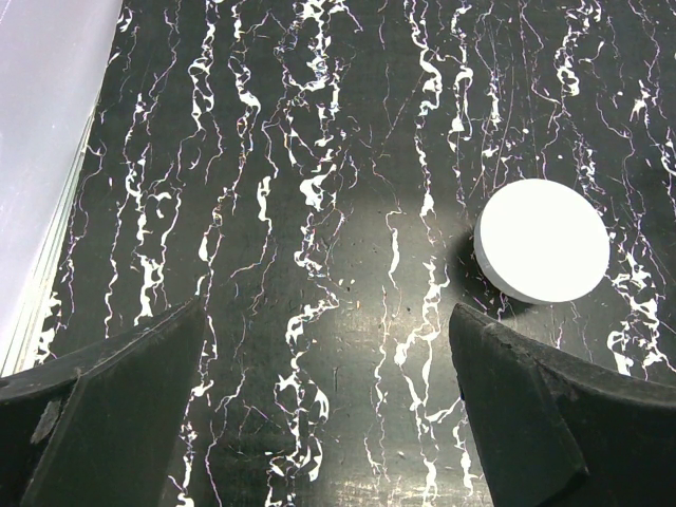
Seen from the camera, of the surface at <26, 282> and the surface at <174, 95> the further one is the surface at <174, 95>.
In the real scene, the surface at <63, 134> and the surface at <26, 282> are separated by 17.3 centimeters, point to point.
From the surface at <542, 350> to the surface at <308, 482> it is 32.8 centimeters.
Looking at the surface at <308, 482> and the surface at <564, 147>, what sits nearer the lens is the surface at <308, 482>.
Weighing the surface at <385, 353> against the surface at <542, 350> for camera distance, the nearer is the surface at <542, 350>.
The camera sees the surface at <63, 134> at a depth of 46.6 centimeters.
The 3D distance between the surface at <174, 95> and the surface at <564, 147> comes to 45.6 centimeters.
